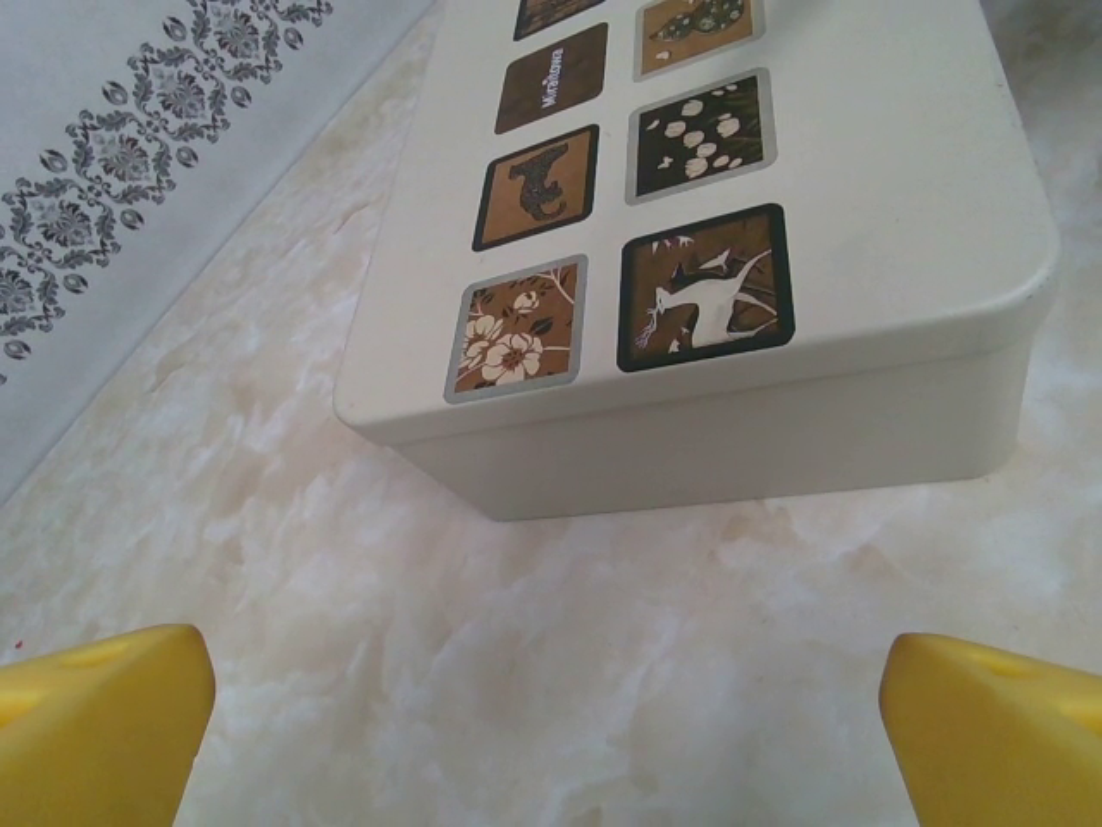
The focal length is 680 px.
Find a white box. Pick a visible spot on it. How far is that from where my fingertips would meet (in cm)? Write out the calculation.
Where the fingertips would meet: pixel (545, 666), depth ≈ 9.4 cm
White box: pixel (722, 414), depth ≈ 16.5 cm
Ahead = object depth - fingertip depth = 16.5 - 9.4 = 7.1 cm
Right of the fingertips ≈ 4.4 cm
Down from the fingertips ≈ -3.5 cm
Distance = √(ahead² + right² + down²) = √(7.1² + 4.4² + (-3.5)²) = 9.1 cm
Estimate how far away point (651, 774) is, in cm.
18.9
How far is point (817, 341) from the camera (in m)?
0.136
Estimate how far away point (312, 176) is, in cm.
47.1
